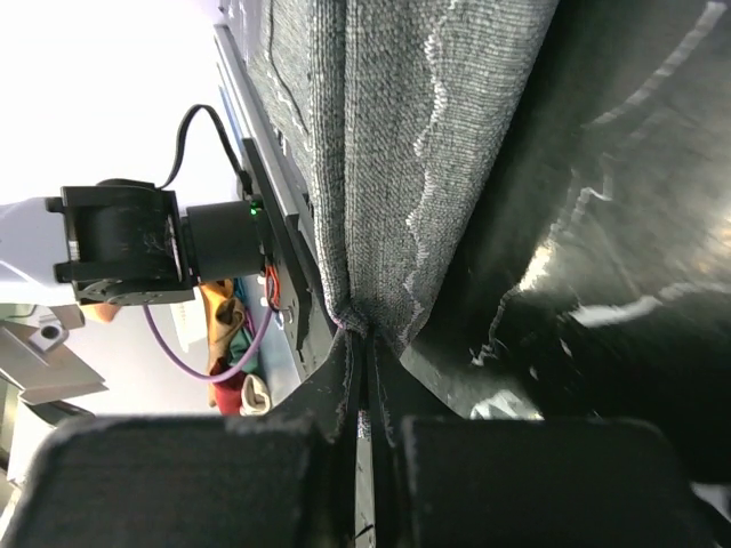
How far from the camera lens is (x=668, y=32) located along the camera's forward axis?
0.07 metres

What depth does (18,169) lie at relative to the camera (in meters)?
0.56

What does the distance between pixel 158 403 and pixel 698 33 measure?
1.15 meters

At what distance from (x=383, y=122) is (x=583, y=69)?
1.62 inches

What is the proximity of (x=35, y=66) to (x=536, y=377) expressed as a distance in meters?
0.61

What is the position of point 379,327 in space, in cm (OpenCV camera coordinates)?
(0.3, 1.5, 13.7)

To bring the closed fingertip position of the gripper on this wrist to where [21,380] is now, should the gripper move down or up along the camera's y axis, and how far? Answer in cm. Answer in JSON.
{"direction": "down", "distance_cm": 12.4}

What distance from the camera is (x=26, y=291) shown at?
11.29 inches

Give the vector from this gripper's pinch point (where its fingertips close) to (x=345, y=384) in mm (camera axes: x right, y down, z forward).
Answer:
(-3, 3, -55)

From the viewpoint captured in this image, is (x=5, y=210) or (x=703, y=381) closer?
(x=703, y=381)

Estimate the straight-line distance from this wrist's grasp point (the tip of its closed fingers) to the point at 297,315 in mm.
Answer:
178

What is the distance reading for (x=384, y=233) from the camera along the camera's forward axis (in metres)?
0.12

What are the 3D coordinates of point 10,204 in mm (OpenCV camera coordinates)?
(-227, -47, 280)

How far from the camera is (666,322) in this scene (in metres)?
0.07

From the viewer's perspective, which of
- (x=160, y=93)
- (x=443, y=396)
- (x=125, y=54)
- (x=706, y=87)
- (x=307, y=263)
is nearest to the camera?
(x=706, y=87)

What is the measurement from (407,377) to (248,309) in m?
0.62

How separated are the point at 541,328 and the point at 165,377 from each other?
1.07 m

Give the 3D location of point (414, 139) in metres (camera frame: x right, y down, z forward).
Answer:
(0.010, -0.033, 0.104)

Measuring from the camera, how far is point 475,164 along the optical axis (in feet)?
0.35

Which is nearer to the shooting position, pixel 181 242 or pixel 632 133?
pixel 632 133

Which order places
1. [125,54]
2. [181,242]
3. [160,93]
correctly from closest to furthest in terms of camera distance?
[181,242] < [125,54] < [160,93]

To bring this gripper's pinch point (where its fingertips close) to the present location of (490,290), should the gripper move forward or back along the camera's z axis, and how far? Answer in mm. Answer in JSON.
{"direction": "back", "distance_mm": 30}

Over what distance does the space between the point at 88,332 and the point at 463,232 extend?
39.25 inches

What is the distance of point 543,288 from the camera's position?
0.10m

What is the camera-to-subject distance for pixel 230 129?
1.780 ft

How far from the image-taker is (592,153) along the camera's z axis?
0.08m
